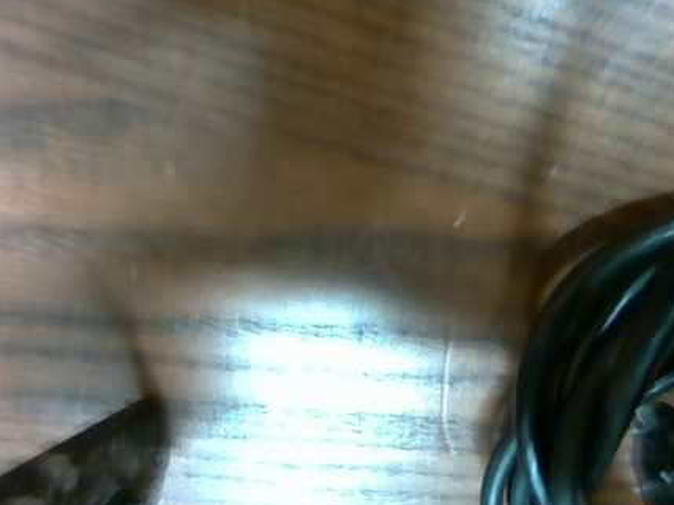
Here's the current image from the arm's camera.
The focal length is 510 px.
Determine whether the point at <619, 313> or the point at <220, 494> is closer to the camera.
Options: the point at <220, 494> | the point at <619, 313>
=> the point at <619, 313>
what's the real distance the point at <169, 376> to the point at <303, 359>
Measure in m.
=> 0.025 m.
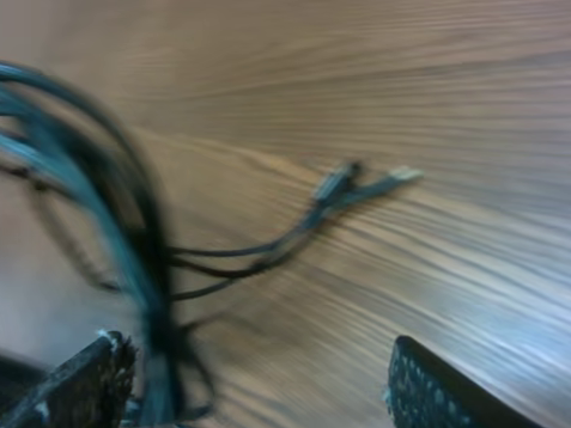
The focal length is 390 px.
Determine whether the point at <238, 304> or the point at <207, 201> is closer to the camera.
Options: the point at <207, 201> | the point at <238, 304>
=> the point at <238, 304>
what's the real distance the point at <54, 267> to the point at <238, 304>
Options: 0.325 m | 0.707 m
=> 0.325 m
